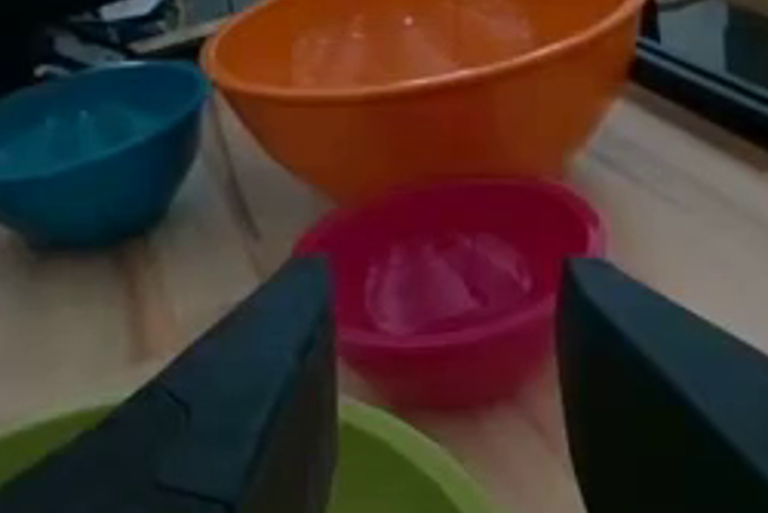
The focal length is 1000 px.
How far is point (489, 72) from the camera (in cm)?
39.6
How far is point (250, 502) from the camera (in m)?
0.07
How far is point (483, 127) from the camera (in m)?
0.41
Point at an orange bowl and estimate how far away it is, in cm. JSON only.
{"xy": [419, 102], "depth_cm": 39.9}
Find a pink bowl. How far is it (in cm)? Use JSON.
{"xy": [446, 250], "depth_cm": 41.3}
